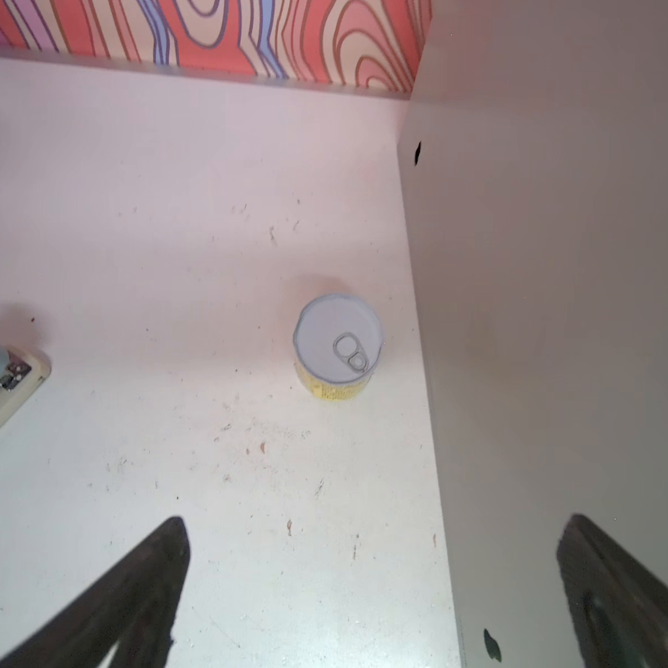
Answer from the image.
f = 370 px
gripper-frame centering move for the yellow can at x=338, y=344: Left by 2.4 cm, then down by 5.8 cm
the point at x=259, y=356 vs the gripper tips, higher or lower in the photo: Higher
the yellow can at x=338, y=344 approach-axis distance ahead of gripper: 20.3 cm
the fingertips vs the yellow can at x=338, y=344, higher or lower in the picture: Lower
